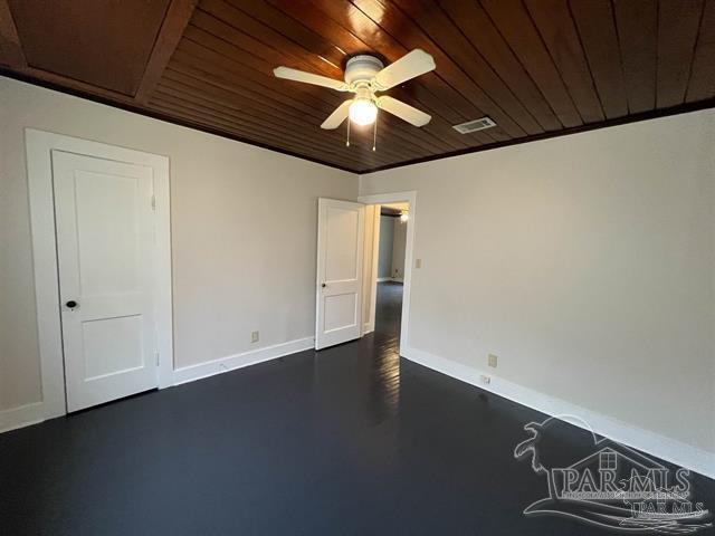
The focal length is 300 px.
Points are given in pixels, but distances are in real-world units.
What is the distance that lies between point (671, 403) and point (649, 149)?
1.83 m

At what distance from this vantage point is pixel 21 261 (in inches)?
84.0

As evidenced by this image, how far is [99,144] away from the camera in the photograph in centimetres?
234

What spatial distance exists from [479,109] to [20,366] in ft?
12.6

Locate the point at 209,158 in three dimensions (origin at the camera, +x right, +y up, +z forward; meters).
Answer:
(-1.44, 1.07, 2.93)

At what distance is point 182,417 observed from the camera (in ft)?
7.95

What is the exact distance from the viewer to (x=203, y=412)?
98.4 inches

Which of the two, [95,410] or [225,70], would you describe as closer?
[225,70]

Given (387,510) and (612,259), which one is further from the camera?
(612,259)

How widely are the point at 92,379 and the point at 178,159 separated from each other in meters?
2.00

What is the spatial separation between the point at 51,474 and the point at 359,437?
1.90 meters

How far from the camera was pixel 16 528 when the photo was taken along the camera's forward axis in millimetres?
1466

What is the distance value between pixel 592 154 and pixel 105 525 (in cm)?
395

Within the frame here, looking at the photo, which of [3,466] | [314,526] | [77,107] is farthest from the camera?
[77,107]

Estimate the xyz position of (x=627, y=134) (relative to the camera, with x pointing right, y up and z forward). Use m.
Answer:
(2.03, 1.01, 2.27)

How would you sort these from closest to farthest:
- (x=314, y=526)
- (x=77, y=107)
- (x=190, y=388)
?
(x=314, y=526) < (x=77, y=107) < (x=190, y=388)

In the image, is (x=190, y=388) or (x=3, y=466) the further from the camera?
(x=190, y=388)

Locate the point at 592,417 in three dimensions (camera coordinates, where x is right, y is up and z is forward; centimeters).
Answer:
(193, -123, 248)

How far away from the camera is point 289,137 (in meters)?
3.02

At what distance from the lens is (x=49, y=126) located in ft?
7.06

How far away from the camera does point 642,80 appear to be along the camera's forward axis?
1788 mm

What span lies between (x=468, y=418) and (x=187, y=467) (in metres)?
2.14

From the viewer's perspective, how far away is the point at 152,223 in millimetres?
2643
